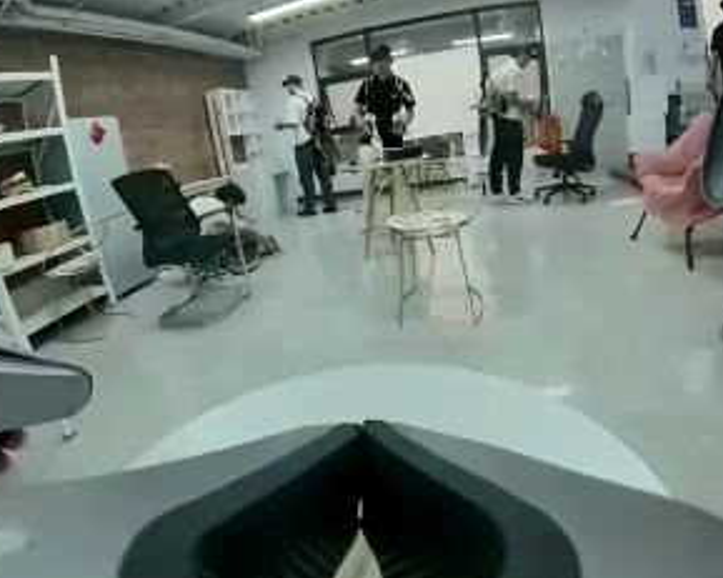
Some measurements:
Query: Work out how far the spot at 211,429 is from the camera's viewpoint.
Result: 42 centimeters.
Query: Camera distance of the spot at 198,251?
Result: 204 centimeters.
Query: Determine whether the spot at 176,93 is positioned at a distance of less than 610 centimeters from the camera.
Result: Yes.
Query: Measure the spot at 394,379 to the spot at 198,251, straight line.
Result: 189 centimeters.
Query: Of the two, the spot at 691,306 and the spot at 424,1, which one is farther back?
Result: The spot at 424,1.
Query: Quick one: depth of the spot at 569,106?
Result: 392 centimeters.
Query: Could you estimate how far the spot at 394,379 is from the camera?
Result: 44 centimeters.
